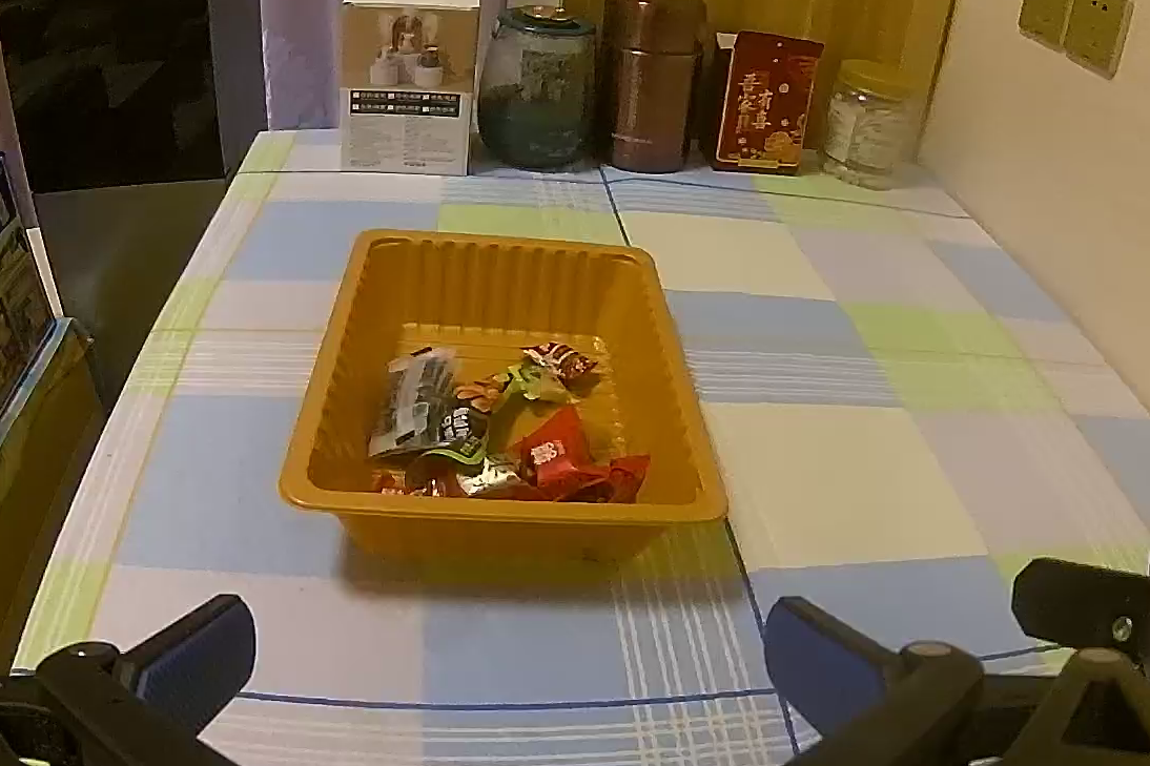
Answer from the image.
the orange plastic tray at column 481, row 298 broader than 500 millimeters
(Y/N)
N
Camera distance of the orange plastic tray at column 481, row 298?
It's 571 millimeters away.
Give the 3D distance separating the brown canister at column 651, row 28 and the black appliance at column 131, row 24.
Roughly 627 millimeters.
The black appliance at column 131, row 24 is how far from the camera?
The depth is 812 millimeters.
